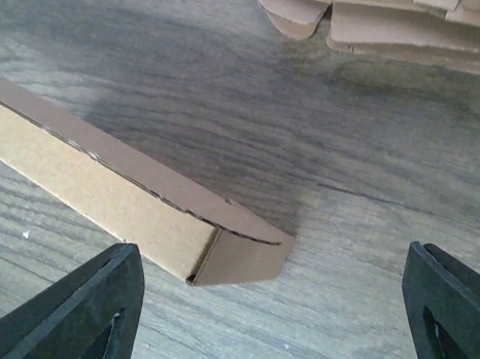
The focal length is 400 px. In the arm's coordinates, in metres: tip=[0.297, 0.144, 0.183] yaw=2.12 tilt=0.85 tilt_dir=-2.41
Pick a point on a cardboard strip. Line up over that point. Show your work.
Cardboard strip: at (132, 195)
Spot straight below the gripper: (330, 282)
Gap right in the image ≈ -0.060 m
Gap up in the image ≈ 0.028 m
Image right, in the arm's axes = (cos(yaw), sin(yaw)) = (cos(2.12), sin(2.12)) = (-0.522, 0.853)
Image up, in the arm's axes = (-sin(yaw), cos(yaw)) = (-0.853, -0.522)
Move = gap right × image right + gap up × image up = -0.060 × (-0.522, 0.853) + 0.028 × (-0.853, -0.522) = (0.007, -0.066) m
Goal = tip + move = (0.297, 0.144) + (0.007, -0.066) = (0.304, 0.078) m
Distance to move = √(0.007² + (-0.066)²) = 0.066 m
Lined up already (within 0.02 m)? 0.066 ≥ 0.02, so no
